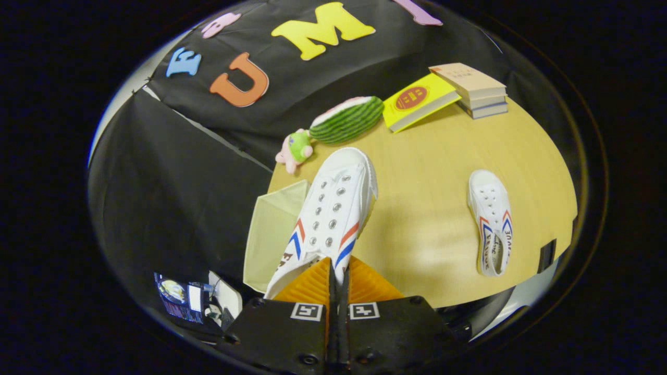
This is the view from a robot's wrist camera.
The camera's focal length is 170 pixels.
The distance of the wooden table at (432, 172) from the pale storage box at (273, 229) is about 46.2 centimetres.
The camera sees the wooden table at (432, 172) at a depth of 37.2 centimetres.
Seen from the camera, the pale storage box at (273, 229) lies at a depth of 45.8 centimetres.
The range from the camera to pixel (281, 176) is 76.8 centimetres.
